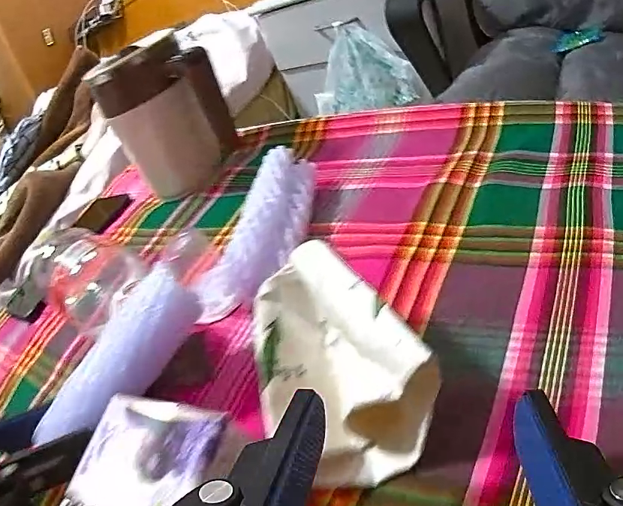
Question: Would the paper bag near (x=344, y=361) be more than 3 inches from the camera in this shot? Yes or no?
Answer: Yes.

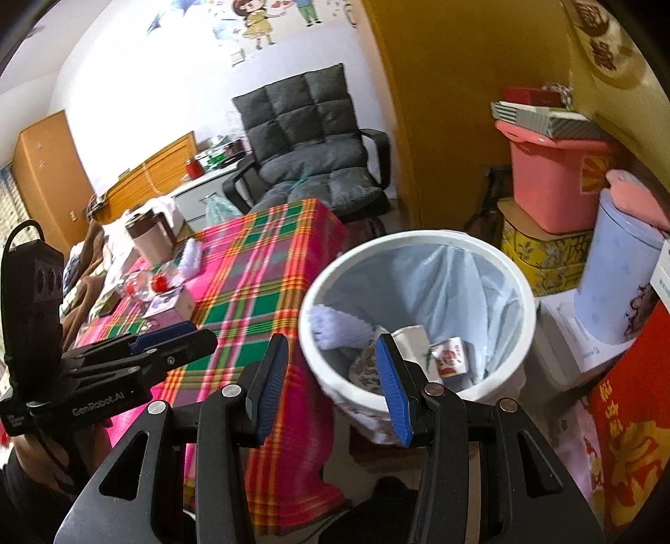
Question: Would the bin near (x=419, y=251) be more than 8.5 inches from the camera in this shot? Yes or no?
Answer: Yes.

